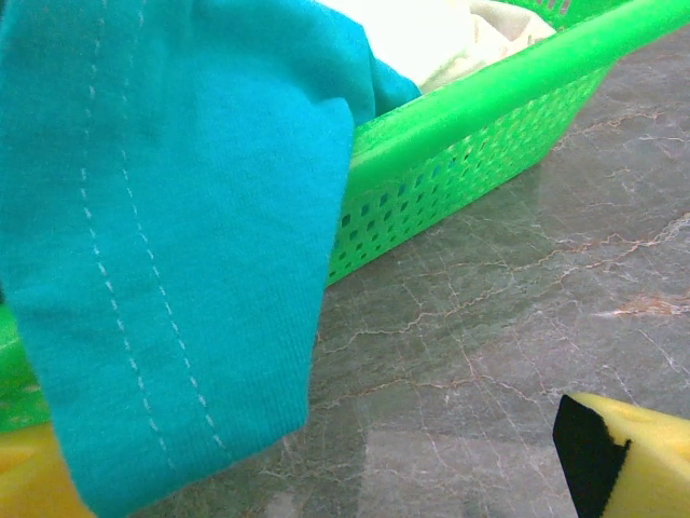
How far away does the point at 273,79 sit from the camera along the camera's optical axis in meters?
0.08

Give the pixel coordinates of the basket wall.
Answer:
[474,141]

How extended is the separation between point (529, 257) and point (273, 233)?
15.1cm

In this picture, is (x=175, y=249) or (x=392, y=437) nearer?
(x=175, y=249)

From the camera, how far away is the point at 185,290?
0.06m

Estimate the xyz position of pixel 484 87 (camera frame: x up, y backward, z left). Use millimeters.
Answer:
(41, -100, -34)

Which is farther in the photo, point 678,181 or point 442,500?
point 678,181

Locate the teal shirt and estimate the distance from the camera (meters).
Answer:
(163,216), 0.067 meters

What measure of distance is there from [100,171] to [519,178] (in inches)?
7.85

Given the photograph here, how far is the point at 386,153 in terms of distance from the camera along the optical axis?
89 mm

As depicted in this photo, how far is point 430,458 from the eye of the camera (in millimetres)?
142

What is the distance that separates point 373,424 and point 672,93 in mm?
261

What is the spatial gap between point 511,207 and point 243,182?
167 mm

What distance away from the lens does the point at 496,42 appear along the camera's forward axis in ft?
0.68

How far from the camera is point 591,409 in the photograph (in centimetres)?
8.0

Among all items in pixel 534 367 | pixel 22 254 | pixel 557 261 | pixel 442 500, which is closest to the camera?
pixel 22 254

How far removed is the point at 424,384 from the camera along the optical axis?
0.16 m

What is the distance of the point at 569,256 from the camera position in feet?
0.61

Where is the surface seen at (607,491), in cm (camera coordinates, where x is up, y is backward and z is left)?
(-4.2, -7.7, -4.9)
